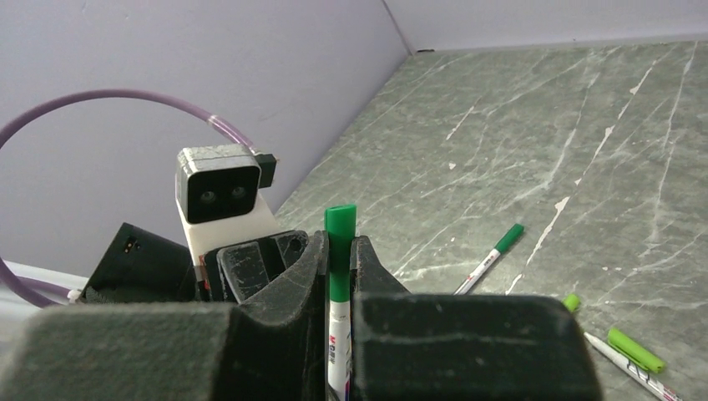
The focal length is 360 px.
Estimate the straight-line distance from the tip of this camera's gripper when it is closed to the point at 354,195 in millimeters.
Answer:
509

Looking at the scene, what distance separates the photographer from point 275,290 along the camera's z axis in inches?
3.47

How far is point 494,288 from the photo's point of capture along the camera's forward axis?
0.411m

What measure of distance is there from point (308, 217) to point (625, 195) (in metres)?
0.493

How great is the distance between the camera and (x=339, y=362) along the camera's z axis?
6.28 inches

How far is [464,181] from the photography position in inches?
21.00

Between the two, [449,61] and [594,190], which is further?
[449,61]

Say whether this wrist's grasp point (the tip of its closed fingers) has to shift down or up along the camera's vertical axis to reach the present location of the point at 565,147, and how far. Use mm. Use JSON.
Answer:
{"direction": "up", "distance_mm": 86}

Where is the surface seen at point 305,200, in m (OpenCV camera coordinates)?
(-0.110, 0.004, 0.734)

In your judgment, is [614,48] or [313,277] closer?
[313,277]

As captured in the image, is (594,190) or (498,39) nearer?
(594,190)

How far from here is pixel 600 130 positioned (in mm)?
459

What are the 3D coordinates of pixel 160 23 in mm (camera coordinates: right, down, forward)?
(-326, -285, 584)

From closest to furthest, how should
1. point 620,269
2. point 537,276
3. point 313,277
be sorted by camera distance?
point 313,277 → point 620,269 → point 537,276

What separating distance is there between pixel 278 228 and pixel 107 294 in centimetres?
12.2

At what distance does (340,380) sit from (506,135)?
0.478 meters

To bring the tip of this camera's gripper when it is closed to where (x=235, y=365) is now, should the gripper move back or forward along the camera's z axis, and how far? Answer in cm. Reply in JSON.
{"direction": "back", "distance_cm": 10.6}

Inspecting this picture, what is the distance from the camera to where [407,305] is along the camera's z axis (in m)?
0.034

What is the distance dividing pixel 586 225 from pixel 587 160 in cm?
9.6

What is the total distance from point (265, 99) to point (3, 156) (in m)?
0.405

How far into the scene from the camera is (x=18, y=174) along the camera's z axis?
0.527 m

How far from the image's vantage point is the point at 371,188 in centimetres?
64.4

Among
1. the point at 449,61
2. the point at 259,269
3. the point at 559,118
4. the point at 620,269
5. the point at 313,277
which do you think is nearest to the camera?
the point at 313,277

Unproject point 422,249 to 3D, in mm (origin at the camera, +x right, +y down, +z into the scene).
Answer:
(85, 70, 502)

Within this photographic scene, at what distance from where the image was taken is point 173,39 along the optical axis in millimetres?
600

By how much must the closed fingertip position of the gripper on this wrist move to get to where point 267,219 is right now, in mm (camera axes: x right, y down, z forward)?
(-55, -5, 88)

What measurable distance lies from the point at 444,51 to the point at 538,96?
0.303m
